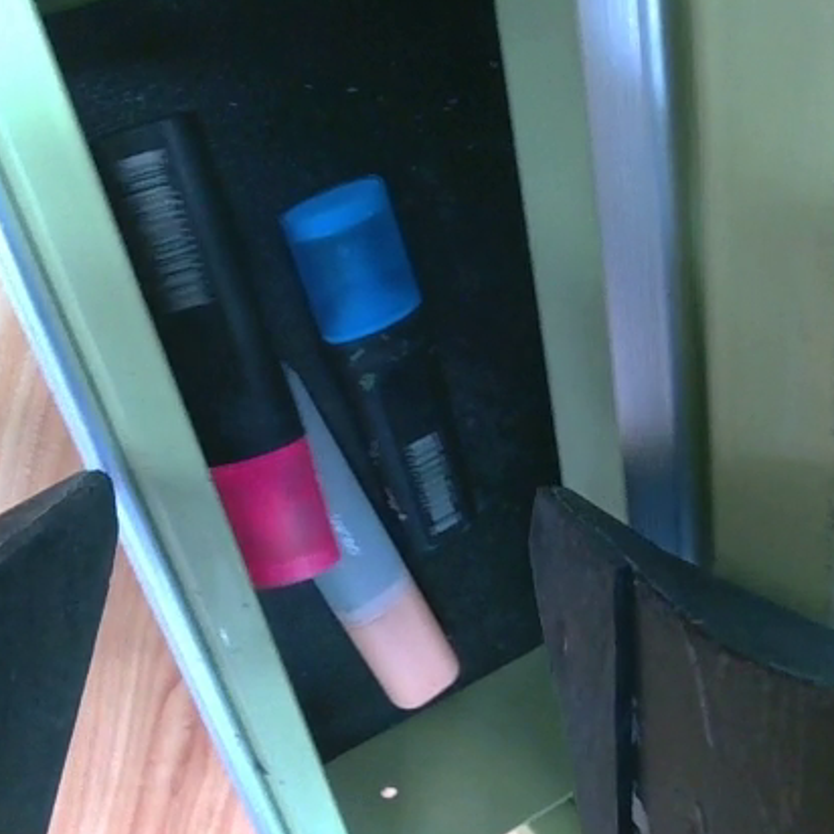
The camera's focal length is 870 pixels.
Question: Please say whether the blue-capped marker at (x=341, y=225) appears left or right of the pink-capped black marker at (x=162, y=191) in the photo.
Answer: Right.

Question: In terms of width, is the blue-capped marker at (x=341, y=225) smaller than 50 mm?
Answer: Yes.

